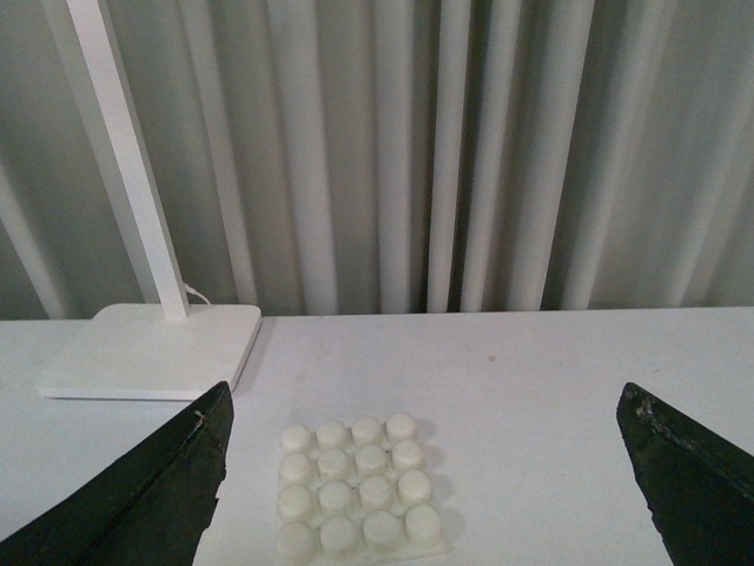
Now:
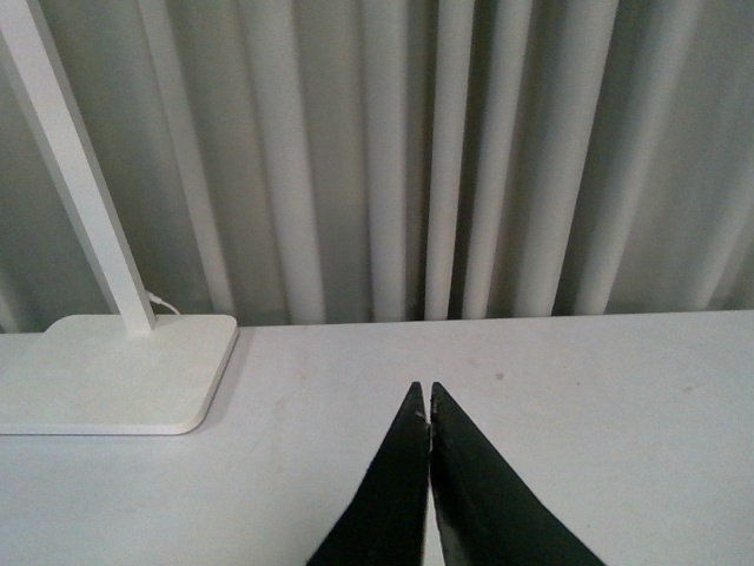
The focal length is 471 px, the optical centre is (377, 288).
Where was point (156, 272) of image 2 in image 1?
[188, 268]
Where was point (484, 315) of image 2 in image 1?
[480, 309]
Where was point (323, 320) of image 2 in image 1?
[336, 311]
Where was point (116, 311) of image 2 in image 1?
[155, 301]
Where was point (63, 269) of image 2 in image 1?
[106, 264]
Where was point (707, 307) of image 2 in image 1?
[680, 303]
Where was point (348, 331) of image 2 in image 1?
[358, 321]
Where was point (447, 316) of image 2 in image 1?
[446, 309]
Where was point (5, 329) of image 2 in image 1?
[52, 316]
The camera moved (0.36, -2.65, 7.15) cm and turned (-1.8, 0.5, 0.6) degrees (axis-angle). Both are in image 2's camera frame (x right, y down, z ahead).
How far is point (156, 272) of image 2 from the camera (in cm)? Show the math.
Same point in image 1: (188, 268)
Lens distortion: small
Corrected for the turn = (188, 268) rotated by (1.8, -0.5, -0.6) degrees = (183, 255)
Shift in x = 183 - 156 = 27 px
Pixels from centre = 183 - 377 = -194 px
Depth = (focal length × move right - pixels from centre × move ahead) / shift = (471 × 0.36 - (-194) × 7.15) / 27 = (169.56 - (-1387.1)) / 27 = 1556.66 / 27 = 57.7 cm
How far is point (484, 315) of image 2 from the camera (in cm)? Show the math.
Same point in image 1: (480, 309)
Lens distortion: small
Corrected for the turn = (480, 309) rotated by (1.8, -0.5, -0.6) degrees = (476, 293)
Shift in y = 293 - 315 = -22 px
Pixels from centre = 293 - 288 = 5 px
Depth = (focal length × move down - pixels from centre × move ahead) / shift = (471 × (-2.65) - 5 × 7.15) / (-22) = (-1248.15 - 35.75) / (-22) = -1283.9 / (-22) = 58.4 cm
